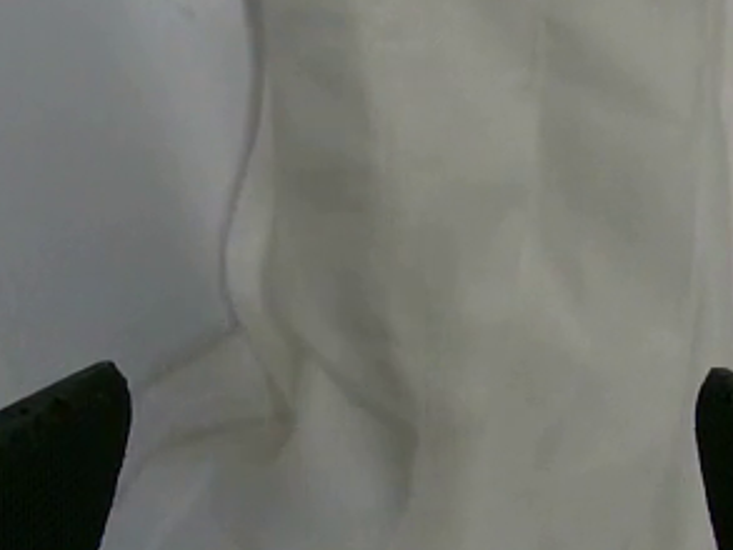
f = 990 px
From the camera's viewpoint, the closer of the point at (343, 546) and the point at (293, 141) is the point at (293, 141).
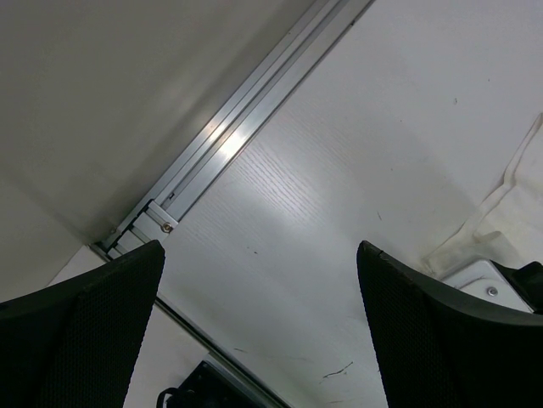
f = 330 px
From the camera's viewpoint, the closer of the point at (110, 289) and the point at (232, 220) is the point at (110, 289).
